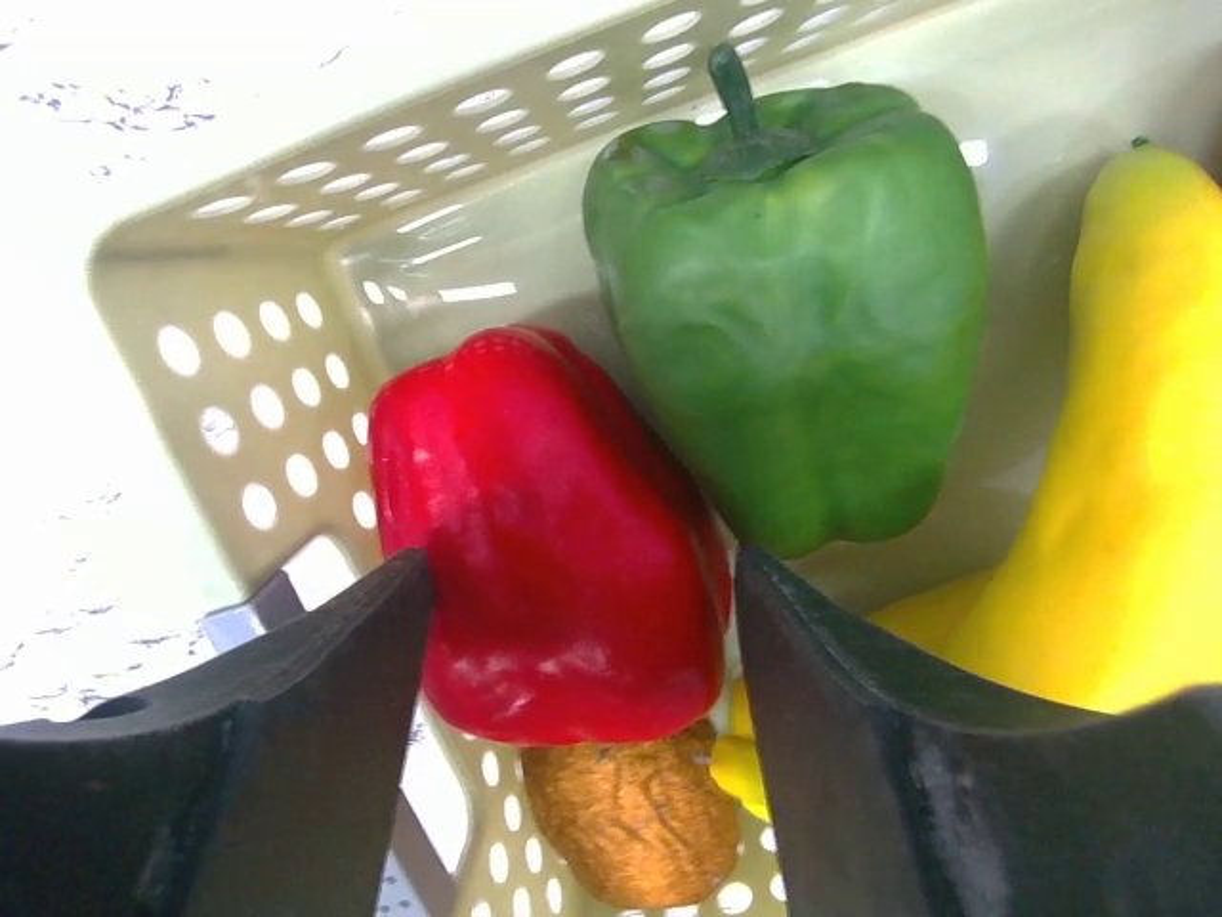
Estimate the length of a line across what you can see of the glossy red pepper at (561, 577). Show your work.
Physical size ≈ 7.9 cm
Endpoints: (492, 331), (607, 739)
Size in pixels = √((607 - 492)² + (739 - 331)²) = 424 px
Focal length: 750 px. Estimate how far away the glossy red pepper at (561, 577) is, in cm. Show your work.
Depth = focal length · physical size / size in pixels = 750 · 7.9 / 424 = 14.0 cm
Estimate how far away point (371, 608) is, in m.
0.11
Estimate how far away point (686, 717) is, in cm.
13.8
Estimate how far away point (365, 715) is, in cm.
9.4
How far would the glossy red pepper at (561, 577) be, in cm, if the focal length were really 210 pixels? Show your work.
Depth = focal length · physical size / size in pixels = 210 · 7.9 / 424 = 3.9 cm
